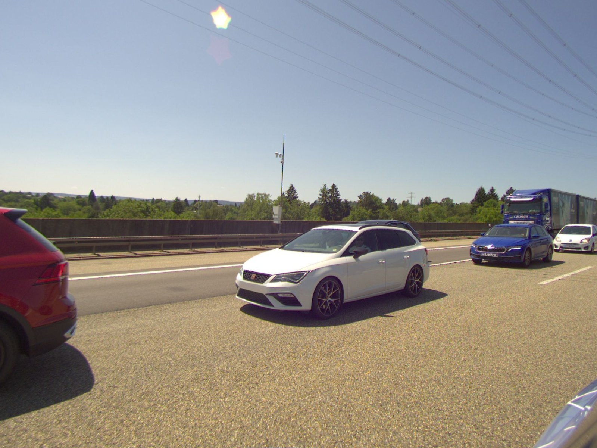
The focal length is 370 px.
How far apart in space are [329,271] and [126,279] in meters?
5.74

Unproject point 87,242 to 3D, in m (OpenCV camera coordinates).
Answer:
(-7.77, 0.65, 13.31)

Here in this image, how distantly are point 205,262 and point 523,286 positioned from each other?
9.30 meters

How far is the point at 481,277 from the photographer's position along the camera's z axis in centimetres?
1005

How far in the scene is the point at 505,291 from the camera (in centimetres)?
820

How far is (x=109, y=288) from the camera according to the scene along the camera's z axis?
25.5 feet

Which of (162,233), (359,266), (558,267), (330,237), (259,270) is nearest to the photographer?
(259,270)

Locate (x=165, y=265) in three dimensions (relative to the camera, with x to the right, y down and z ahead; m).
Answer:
(-4.31, 1.28, 11.76)

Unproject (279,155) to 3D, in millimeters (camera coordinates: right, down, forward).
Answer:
(-1089, -3653, 20561)

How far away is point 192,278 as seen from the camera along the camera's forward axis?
30.4 feet

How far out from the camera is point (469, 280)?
9685mm

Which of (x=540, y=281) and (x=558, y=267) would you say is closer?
(x=540, y=281)

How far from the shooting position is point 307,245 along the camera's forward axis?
7.52 m

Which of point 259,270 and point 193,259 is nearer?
point 259,270

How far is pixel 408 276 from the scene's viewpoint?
7341mm

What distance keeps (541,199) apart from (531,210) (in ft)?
3.04

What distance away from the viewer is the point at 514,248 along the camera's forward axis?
41.5 ft

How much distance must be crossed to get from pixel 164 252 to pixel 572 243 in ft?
65.7

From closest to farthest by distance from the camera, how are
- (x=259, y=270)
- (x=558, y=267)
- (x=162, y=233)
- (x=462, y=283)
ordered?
(x=259, y=270), (x=462, y=283), (x=558, y=267), (x=162, y=233)

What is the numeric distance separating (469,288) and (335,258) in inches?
166

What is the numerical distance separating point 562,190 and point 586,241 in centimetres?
1154

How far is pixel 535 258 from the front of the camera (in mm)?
13260

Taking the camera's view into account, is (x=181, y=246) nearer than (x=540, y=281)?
No
